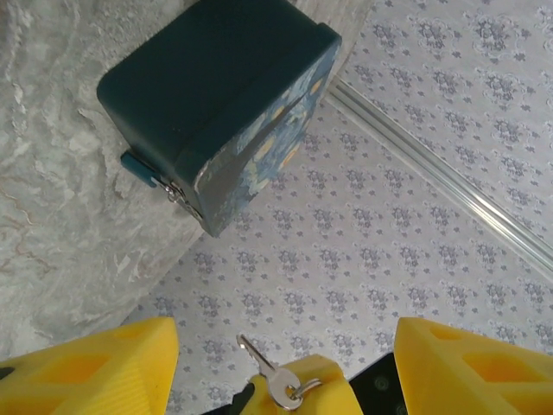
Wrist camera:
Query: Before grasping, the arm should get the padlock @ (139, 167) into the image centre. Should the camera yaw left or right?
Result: left
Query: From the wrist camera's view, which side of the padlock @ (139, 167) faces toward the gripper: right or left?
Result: right
